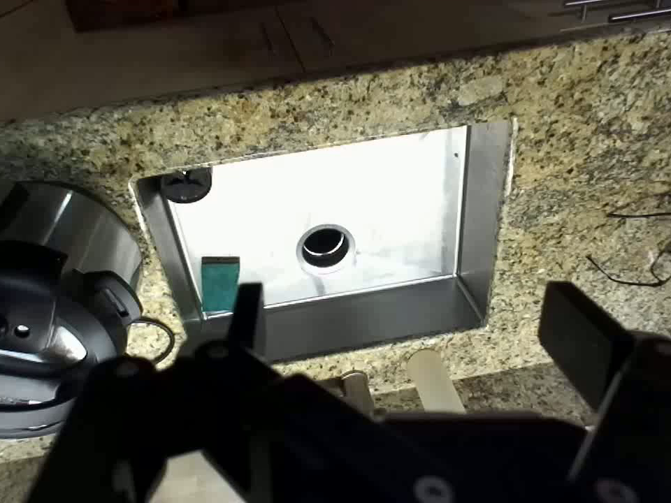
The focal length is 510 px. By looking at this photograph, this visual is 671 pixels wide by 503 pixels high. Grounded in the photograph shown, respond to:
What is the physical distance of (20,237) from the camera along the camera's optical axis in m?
0.49

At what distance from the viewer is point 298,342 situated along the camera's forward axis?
2.921 ft

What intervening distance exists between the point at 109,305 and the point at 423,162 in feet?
1.69

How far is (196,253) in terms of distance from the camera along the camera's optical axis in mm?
836

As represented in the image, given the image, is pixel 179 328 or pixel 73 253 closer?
pixel 73 253

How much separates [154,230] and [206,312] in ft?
0.79

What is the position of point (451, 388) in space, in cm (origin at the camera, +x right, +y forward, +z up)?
(19.7, 89.0, -23.6)

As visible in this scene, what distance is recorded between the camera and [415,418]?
0.314ft

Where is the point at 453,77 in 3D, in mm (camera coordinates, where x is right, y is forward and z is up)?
(144, 636, 213)

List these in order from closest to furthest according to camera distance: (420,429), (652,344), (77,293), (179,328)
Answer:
(420,429) → (652,344) → (77,293) → (179,328)

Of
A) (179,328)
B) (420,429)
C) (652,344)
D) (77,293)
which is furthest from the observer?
(179,328)

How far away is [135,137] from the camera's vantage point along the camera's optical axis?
0.61 m

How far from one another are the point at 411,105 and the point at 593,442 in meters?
0.61

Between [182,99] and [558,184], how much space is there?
0.54 metres

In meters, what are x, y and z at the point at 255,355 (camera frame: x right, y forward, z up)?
(-0.018, 0.117, -0.024)

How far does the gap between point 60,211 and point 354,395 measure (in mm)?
568

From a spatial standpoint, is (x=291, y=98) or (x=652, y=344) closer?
(x=652, y=344)

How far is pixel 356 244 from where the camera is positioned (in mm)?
884

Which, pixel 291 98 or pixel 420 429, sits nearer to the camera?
pixel 420 429

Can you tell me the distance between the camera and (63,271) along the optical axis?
48.7 centimetres

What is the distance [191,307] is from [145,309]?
10.2 cm

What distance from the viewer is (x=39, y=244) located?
0.48 m

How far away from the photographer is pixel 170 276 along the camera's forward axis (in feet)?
2.51
